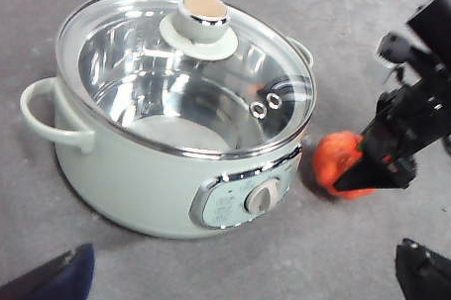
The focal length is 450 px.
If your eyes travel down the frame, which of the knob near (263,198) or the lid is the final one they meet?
the knob
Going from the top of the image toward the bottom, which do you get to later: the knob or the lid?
the knob
